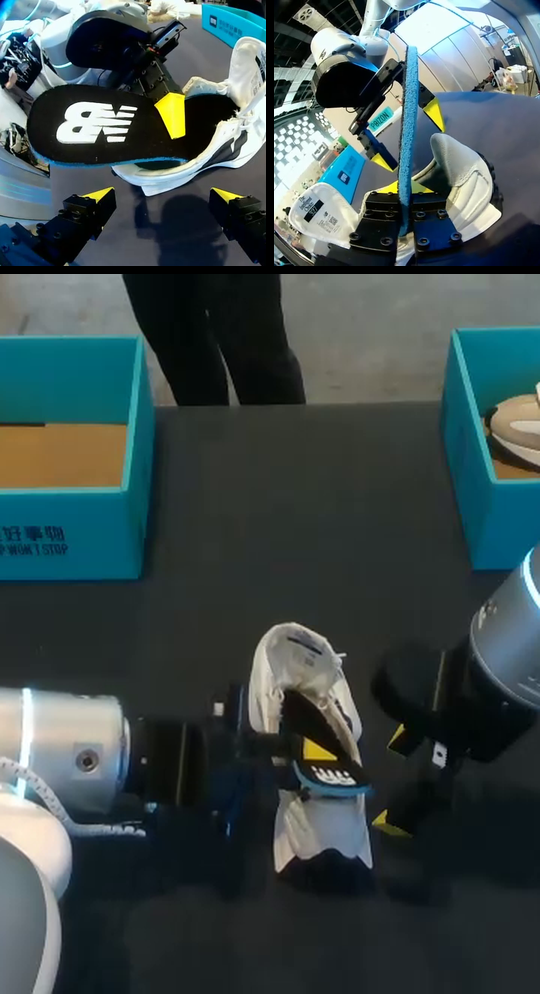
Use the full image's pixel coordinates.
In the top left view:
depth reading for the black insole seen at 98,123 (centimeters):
8.2
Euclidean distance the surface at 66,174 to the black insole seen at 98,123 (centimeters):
25.4
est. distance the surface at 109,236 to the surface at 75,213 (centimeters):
17.9
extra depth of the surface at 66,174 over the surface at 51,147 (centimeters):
20.9
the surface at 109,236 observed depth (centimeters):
18.1
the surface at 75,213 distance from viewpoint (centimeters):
6.4
